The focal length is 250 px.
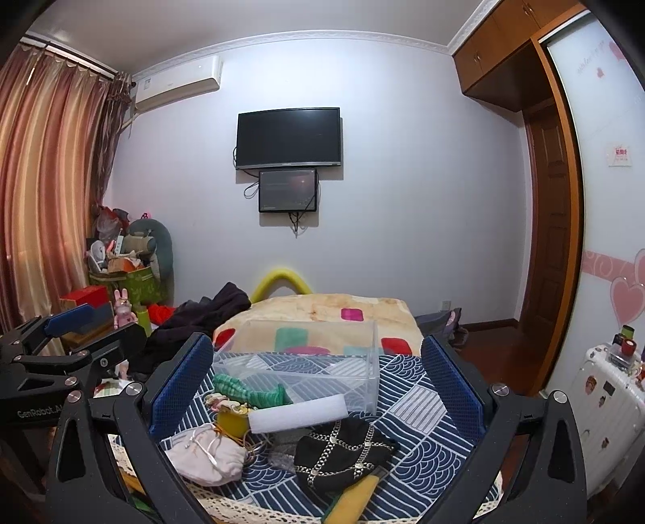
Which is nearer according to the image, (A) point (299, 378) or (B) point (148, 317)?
(A) point (299, 378)

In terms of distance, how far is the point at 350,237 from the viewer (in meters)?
1.719

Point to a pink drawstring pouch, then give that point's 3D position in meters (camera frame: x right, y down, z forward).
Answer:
(206, 456), at (-0.124, 0.212, 0.201)

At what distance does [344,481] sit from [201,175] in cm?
195.1

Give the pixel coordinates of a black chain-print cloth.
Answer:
[343,454]

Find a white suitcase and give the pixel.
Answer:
(609, 403)

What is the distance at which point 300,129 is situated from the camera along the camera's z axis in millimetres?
1513

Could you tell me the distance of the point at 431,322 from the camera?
1606 mm

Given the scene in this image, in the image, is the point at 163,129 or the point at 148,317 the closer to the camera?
the point at 148,317

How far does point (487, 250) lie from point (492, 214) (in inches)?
11.92

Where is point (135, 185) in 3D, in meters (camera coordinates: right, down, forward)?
(-1.571, -0.718, 1.672)

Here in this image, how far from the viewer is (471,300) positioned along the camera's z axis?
179.0 centimetres

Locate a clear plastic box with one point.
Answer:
(315, 363)

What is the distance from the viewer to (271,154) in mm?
1555

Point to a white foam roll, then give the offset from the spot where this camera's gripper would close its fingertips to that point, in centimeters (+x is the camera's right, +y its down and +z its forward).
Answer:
[298, 413], offset (-2.0, 12.4, 11.2)

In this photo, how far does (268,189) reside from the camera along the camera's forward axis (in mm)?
1598

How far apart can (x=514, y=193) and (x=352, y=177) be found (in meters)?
1.465

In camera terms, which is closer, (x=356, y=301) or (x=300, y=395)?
(x=300, y=395)

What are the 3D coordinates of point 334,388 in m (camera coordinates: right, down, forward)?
(0.025, 0.162, 0.308)

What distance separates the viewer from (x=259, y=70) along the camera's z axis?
4.831ft

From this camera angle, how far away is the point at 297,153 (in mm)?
1548

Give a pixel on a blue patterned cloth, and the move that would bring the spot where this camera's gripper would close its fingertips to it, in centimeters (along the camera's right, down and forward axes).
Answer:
[423, 435], offset (14.3, 18.7, 12.4)

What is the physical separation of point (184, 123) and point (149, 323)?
5.133 ft
